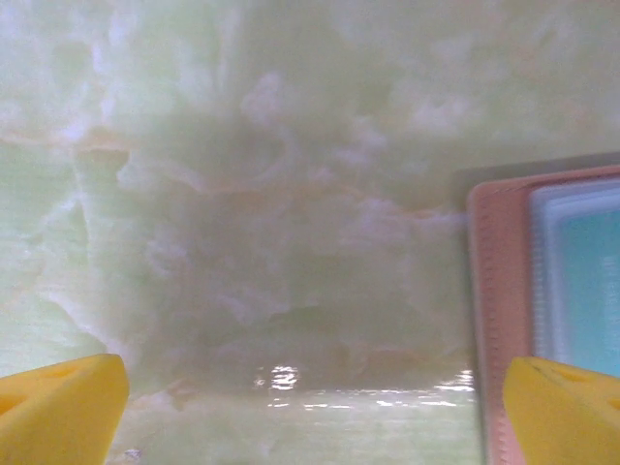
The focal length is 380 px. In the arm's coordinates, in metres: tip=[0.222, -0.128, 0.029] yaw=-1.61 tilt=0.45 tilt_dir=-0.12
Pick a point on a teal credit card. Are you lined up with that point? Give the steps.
Teal credit card: at (588, 237)
Spot straight below the gripper: (312, 328)
Offset right in the picture ~ 0.079 m
Offset up in the picture ~ 0.028 m
Picture right, in the arm's axes = (cos(yaw), sin(yaw)) = (cos(-1.61), sin(-1.61)) = (-0.039, -0.999)
Picture up, in the arm's axes = (-sin(yaw), cos(yaw)) = (0.999, -0.039)
Move = offset right * picture right + offset up * picture up = 0.079 * (-0.039, -0.999) + 0.028 * (0.999, -0.039) = (0.025, -0.080) m
Target = tip + move = (0.222, -0.128) + (0.025, -0.080) = (0.247, -0.208) m
Distance to move = sqrt(0.025**2 + (-0.080)**2) = 0.084 m
Lined up (within 0.02 m)? 0.084 >= 0.02, so no
